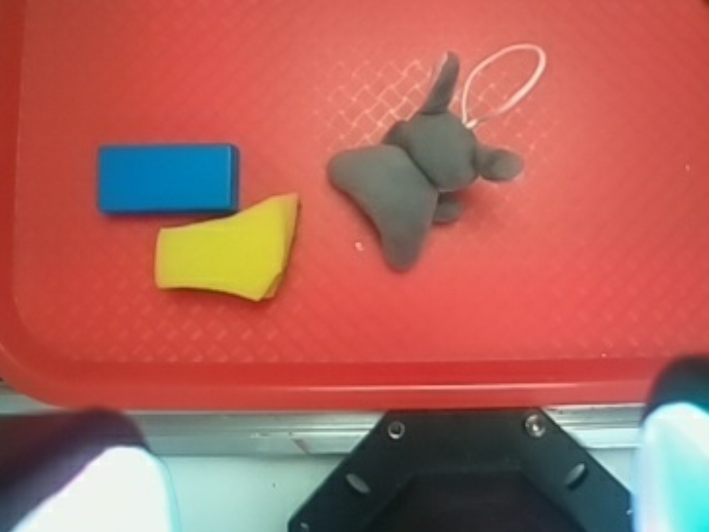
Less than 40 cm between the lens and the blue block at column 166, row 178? Yes.
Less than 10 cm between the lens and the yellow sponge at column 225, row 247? No.
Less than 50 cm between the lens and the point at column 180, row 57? Yes.
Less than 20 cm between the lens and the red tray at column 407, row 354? No.
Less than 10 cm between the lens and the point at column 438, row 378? No.
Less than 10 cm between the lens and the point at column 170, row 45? No.
